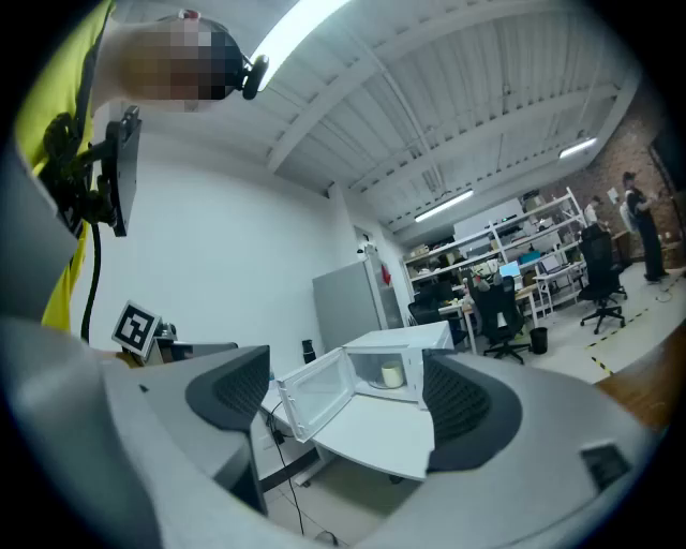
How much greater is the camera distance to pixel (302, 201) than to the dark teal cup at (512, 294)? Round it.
not in the image
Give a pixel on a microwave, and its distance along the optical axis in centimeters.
(408, 341), 56 centimetres
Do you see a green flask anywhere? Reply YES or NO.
NO
